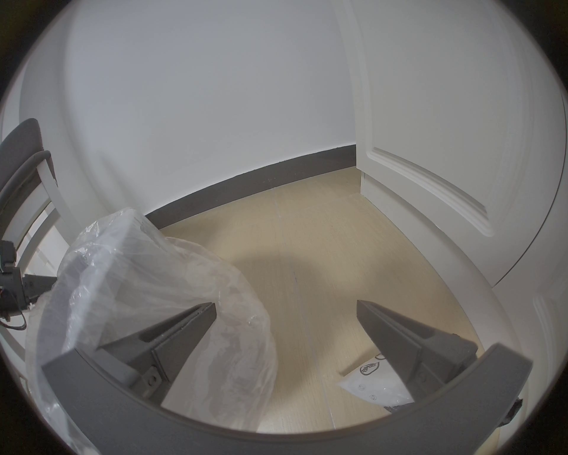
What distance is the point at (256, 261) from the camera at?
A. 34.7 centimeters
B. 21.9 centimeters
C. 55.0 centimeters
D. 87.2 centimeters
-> A
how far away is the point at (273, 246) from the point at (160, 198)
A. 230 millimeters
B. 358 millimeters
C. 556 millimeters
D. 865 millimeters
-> C
